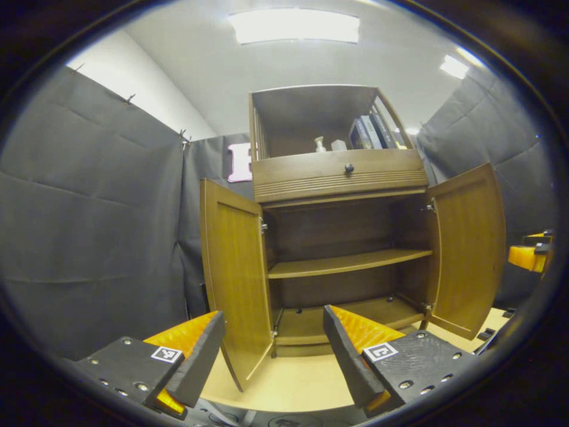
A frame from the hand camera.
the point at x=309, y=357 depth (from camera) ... 49 cm
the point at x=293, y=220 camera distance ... 89 cm
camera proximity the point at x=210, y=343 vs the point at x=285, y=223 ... The point at x=210, y=343
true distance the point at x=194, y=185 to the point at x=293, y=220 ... 54 cm
